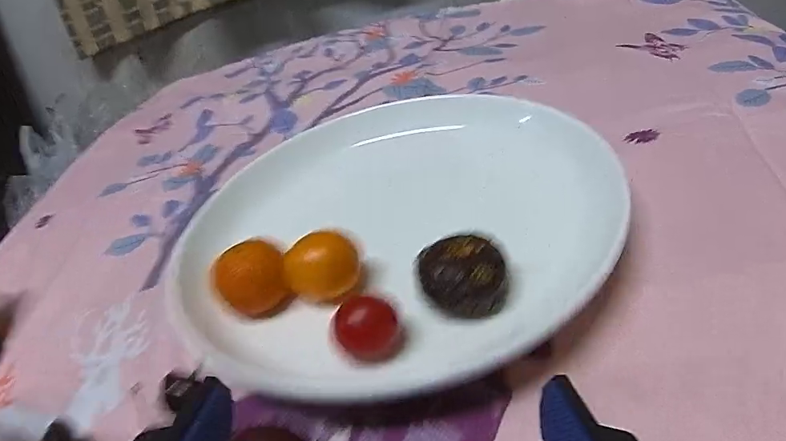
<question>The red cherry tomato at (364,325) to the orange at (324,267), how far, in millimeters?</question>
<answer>44</answer>
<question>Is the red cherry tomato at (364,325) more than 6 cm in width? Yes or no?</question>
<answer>no</answer>
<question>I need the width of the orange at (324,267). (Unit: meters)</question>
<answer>0.038</answer>
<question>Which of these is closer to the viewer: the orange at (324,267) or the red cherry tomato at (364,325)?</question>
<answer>red cherry tomato</answer>
